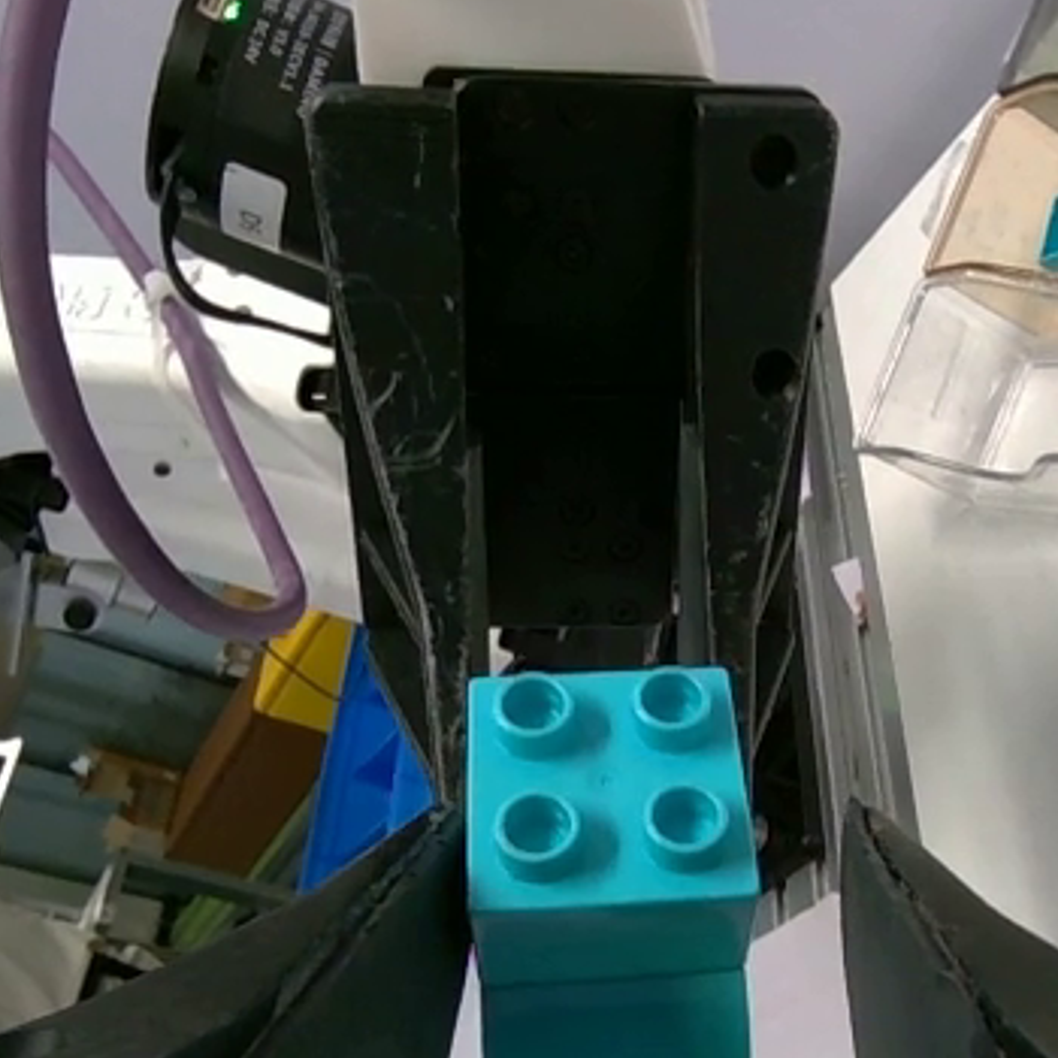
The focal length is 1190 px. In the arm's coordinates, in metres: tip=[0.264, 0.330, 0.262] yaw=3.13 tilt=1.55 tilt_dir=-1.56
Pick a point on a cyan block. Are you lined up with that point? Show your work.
Cyan block: pixel (609, 829)
Spot straight below the gripper: (658, 826)
Gap right in the image ~ 0.009 m (measured in the arm's xy plane; from this camera angle, the point appears left of the landing spot)
Gap up in the image ~ -0.010 m
Image right, in the arm's axes = (cos(yaw), sin(yaw)) = (cos(3.13), sin(3.13)) = (-1.000, 0.012)
Image up, in the arm's axes = (-sin(yaw), cos(yaw)) = (-0.012, -1.000)
Move = gap right * image right + gap up * image up = 0.009 * (-1.000, 0.012) + (-0.010) * (-0.012, -1.000) = (-0.009, 0.010) m
Goal = tip + move = (0.264, 0.330) + (-0.009, 0.010) = (0.255, 0.340) m
Distance to move = sqrt((-0.009)**2 + 0.010**2) = 0.013 m
Lined up (within 0.02 m)? 0.013 < 0.02, so yes
